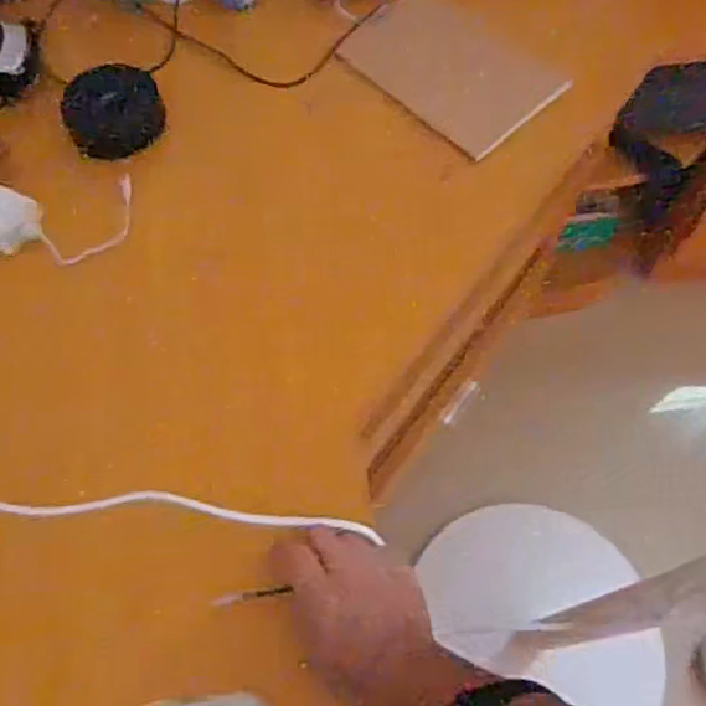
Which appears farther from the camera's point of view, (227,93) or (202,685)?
(227,93)

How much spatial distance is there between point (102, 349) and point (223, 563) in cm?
23.0

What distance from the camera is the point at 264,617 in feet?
1.718

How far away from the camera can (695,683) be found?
1.098 metres

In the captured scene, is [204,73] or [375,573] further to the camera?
[204,73]

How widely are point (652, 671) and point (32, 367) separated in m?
0.964

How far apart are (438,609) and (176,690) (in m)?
0.653

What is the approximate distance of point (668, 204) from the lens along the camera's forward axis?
1084 millimetres

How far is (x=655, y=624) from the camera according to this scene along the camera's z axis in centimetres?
113.1

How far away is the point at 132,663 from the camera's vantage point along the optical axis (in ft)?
1.697

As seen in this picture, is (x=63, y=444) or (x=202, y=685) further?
(x=63, y=444)

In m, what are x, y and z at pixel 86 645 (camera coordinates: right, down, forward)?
(-0.176, 0.190, 0.520)

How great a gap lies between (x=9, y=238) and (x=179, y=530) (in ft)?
0.951

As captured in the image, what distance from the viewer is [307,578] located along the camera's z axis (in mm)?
523

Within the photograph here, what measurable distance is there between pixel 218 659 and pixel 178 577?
0.059 metres

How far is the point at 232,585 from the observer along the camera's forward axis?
533mm

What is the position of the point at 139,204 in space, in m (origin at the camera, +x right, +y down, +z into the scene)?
(-0.194, -0.137, 0.665)

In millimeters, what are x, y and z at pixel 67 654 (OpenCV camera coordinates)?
(-187, 194, 518)

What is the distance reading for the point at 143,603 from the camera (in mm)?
528

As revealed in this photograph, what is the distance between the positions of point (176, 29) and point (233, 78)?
0.083 meters

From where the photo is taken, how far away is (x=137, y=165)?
2.183 ft
